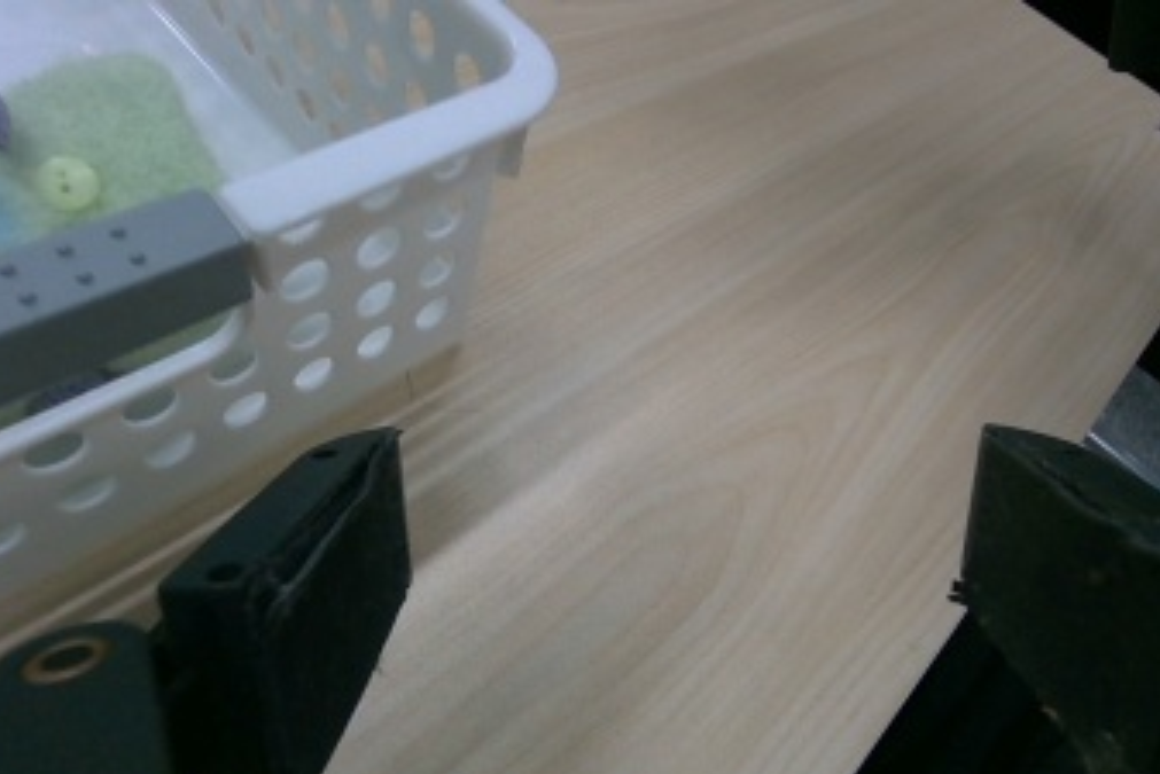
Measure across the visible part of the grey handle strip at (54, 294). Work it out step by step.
Actual size ≈ 1.6 cm
Endpoints: (32, 240), (86, 371)
Apparent size = √((86 − 32)² + (371 − 240)²) = 142 px
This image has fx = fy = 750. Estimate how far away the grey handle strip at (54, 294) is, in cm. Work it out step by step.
Depth = focal length × actual size ÷ apparent size = 750 × 1.6 ÷ 142 = 8.5 cm
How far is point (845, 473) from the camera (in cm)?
20.6
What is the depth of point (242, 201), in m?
0.098
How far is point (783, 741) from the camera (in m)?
0.162
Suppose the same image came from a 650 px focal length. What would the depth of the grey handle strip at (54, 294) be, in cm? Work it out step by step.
Depth = focal length × actual size ÷ apparent size = 650 × 1.6 ÷ 142 = 7.3 cm
